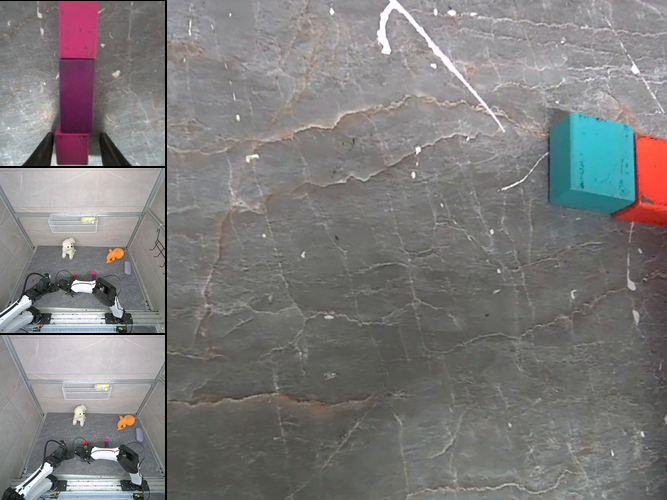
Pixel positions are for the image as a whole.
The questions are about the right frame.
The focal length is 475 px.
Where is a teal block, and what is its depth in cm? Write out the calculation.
Pixel: (593, 160)
Endpoints: (549, 163), (635, 163)
Span in the image = 635 - 549 = 86 px
True span: about 3.3 cm
Distance from the camera = focal length * true span / span in the image = 475 * 3.3 / 86 = 18.2 cm
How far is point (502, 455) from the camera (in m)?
0.174
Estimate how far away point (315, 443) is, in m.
0.160
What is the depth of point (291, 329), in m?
0.163
